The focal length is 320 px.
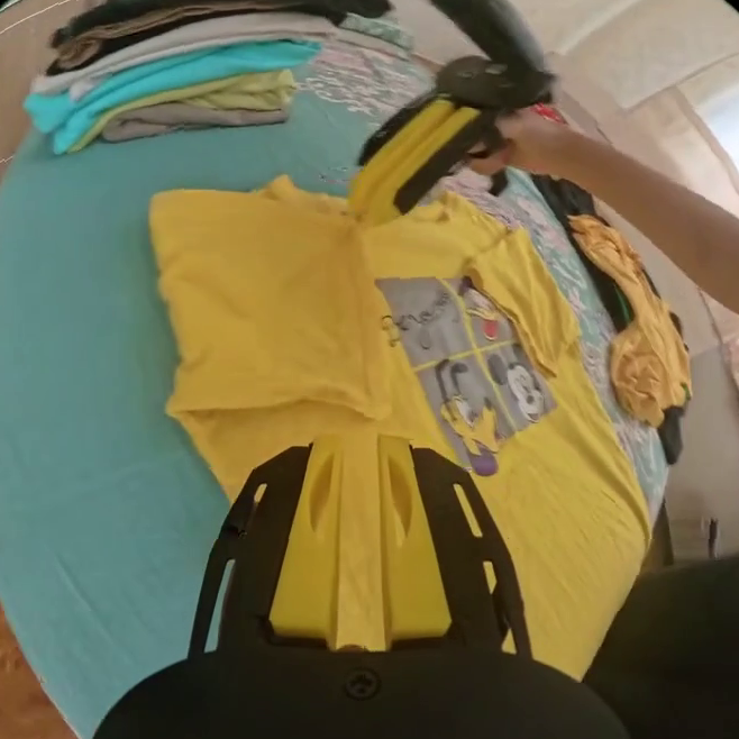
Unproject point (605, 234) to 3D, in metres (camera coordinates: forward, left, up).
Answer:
(0.658, -0.592, 0.381)

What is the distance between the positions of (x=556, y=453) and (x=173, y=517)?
0.331 metres

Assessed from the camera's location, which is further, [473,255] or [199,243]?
[473,255]

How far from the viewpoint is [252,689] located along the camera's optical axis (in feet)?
0.109

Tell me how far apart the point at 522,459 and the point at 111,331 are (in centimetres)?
33.2

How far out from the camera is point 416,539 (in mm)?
72

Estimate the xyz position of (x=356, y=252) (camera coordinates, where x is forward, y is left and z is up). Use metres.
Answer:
(0.262, 0.010, 0.099)

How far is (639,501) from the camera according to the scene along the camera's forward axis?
31.9cm

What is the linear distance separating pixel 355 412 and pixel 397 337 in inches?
2.98

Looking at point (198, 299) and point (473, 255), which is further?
point (473, 255)

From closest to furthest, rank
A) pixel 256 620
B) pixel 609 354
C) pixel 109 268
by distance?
pixel 256 620
pixel 109 268
pixel 609 354

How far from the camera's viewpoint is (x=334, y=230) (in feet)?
0.852

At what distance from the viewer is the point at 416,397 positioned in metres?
0.234

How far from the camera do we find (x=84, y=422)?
0.441 ft

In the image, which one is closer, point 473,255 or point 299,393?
point 299,393

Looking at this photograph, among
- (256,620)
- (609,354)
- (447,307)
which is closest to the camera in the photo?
(256,620)

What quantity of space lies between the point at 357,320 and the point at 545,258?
42.3cm

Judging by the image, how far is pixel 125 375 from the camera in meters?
0.156

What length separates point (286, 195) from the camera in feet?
0.865

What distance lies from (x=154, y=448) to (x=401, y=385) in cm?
16.9

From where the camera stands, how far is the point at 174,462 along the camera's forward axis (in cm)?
14.9

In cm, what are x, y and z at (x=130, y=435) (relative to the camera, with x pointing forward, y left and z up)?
(14.4, 13.3, -2.9)

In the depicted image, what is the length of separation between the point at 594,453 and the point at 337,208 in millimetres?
382
